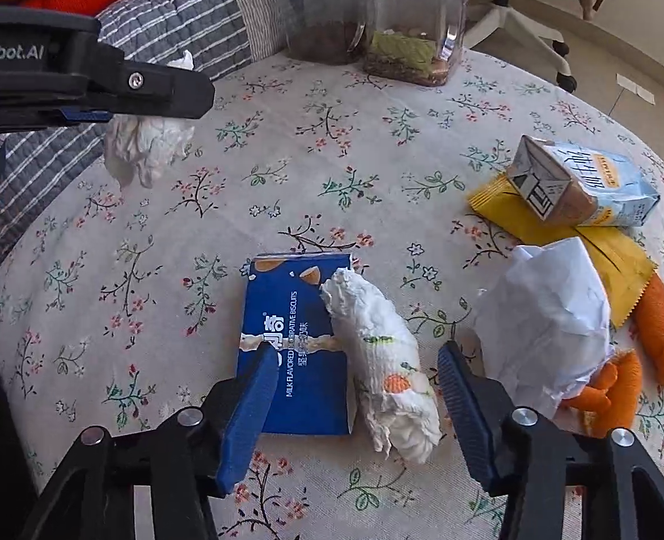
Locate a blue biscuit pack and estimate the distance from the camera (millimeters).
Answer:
(293,346), 163 millimeters

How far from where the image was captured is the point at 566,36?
3.182 feet

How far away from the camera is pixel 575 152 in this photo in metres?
0.179

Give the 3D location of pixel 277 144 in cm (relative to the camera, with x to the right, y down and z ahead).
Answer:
(-4.5, -10.0, 26.8)

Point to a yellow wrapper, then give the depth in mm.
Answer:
(616, 256), 160 mm

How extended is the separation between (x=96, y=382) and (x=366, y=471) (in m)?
0.173

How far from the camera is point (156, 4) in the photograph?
0.256 meters

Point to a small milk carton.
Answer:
(582, 182)

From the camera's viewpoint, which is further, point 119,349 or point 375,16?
point 375,16

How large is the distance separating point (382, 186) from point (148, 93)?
0.171 m

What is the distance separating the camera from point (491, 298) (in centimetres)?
13.2

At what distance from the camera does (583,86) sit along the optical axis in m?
0.749

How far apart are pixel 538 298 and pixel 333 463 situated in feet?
0.383

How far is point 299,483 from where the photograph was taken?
0.474 feet

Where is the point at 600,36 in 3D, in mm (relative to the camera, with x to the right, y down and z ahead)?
(1126, -1010, 903)

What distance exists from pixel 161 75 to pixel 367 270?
148 mm

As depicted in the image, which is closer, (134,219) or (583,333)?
(583,333)

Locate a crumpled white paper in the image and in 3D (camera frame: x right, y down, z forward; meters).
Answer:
(542, 318), at (0.078, 0.019, 0.113)

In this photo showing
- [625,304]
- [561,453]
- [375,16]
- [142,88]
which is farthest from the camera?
[375,16]

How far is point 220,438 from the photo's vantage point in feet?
0.239

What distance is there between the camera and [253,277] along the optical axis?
0.600 ft
